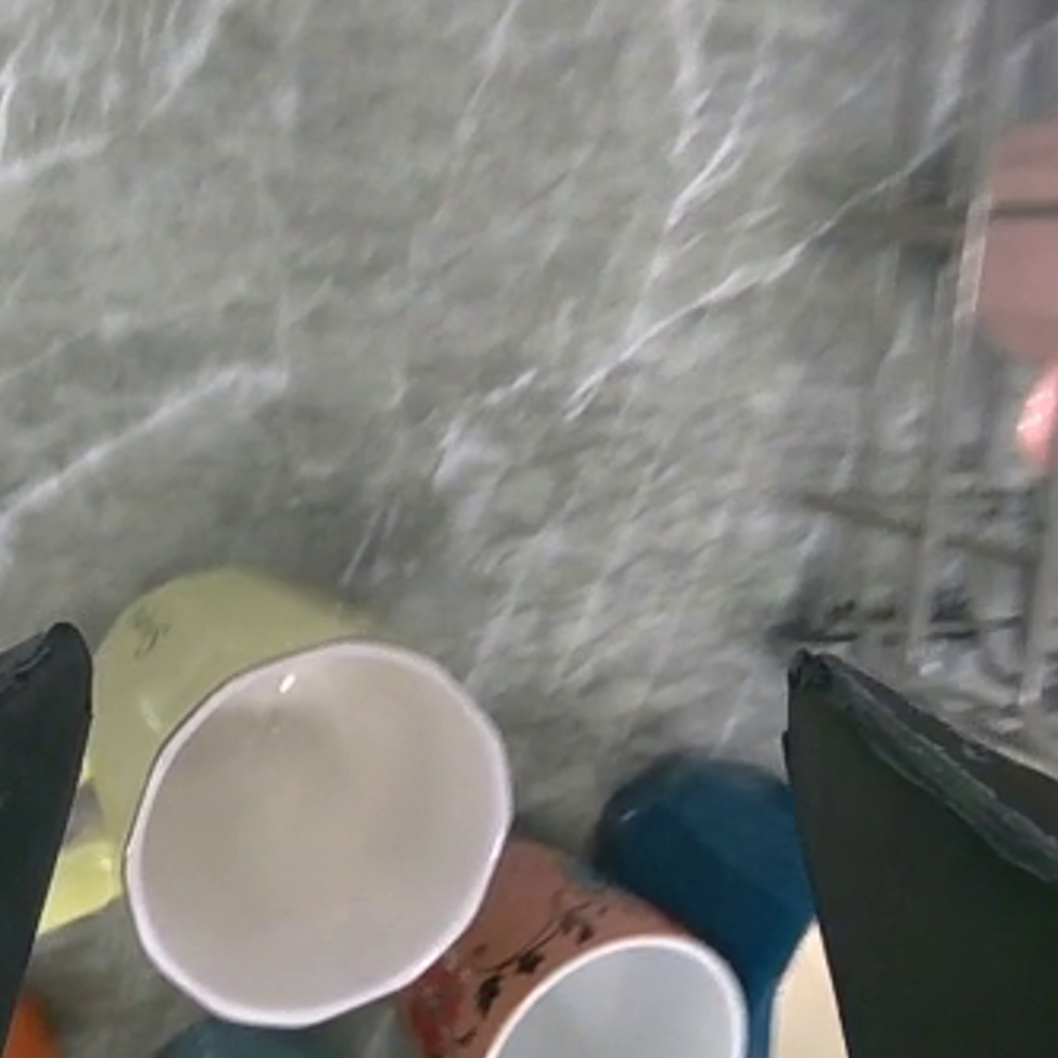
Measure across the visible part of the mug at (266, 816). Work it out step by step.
Real size ≈ 8.1 cm
Edges: (181, 986), (367, 620)
Size in the image = √((367 − 181)² + (986 − 620)²) = 411 px
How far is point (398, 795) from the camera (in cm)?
28.9
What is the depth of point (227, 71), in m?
0.327
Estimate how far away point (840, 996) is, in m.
0.127
